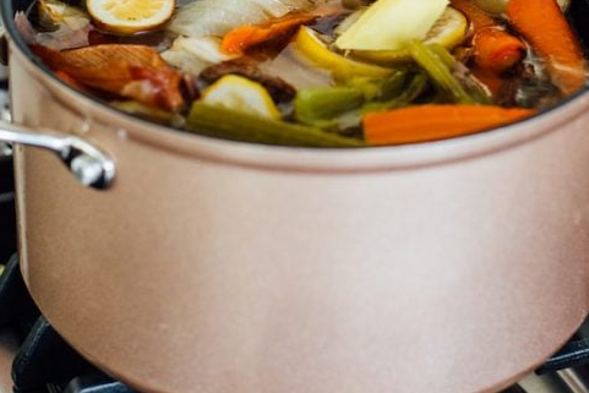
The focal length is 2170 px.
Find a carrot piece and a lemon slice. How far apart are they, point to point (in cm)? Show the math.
Carrot piece: pixel (435, 121), depth ≈ 84.9 cm
Lemon slice: pixel (130, 3), depth ≈ 97.4 cm
Gap in the image plane ≈ 13.7 cm
Depth gap = 97.4 - 84.9 = 12.5 cm
Distance = √(gap in the image plane² + depth gap²) = √(13.7² + 12.5²) = 18.5 cm
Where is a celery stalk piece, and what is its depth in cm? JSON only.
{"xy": [260, 129], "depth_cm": 85.2}
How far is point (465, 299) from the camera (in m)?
0.822
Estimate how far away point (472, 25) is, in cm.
97.0
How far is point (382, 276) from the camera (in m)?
0.805
